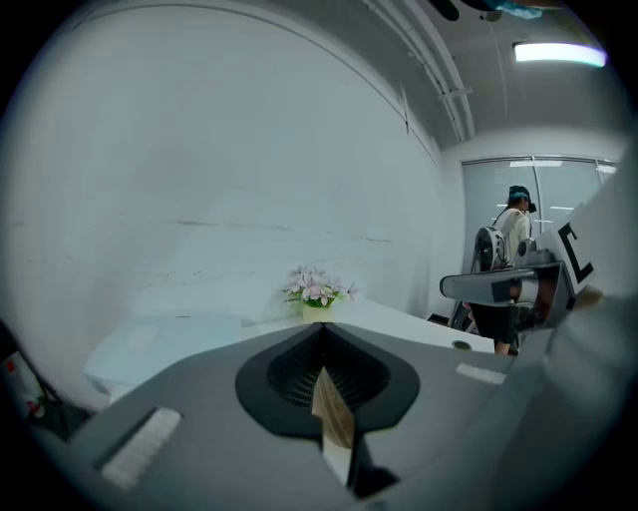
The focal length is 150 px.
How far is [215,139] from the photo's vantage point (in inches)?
12.30

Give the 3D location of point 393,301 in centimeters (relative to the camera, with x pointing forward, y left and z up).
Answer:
(93.3, -49.6, -32.8)

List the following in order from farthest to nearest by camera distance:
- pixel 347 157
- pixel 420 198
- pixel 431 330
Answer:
pixel 420 198 → pixel 347 157 → pixel 431 330

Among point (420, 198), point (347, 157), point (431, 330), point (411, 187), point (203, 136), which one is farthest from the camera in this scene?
point (420, 198)

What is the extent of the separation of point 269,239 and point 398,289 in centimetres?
91.0

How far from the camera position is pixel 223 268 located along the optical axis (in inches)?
14.75

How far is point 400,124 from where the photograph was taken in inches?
34.12

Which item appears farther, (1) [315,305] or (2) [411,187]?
(2) [411,187]

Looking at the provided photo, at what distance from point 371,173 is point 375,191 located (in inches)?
3.70

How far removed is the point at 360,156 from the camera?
634 millimetres

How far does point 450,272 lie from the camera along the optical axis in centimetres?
164.5

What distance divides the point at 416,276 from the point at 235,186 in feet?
4.411

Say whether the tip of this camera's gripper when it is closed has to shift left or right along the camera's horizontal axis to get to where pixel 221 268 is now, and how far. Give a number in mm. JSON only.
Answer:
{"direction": "left", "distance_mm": 277}

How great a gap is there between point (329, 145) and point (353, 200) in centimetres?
25.0

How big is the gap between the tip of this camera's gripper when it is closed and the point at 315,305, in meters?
0.346

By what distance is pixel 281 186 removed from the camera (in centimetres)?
44.7

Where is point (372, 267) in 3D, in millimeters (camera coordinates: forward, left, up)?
(748, -270, -75)

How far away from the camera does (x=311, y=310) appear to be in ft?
1.451

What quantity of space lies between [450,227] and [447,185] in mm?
577

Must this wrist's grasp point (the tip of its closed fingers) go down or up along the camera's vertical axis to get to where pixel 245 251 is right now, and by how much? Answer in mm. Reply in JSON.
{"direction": "up", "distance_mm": 60}

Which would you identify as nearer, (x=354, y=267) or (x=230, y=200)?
(x=230, y=200)

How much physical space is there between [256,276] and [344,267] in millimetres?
359

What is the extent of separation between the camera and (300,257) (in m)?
0.510

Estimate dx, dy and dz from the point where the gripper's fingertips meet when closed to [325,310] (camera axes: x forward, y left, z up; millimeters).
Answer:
(336, -10, -124)

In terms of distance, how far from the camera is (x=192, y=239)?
12.65 inches

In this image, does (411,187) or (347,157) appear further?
(411,187)

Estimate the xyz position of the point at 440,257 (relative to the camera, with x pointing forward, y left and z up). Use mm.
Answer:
(1593, -1505, -57)
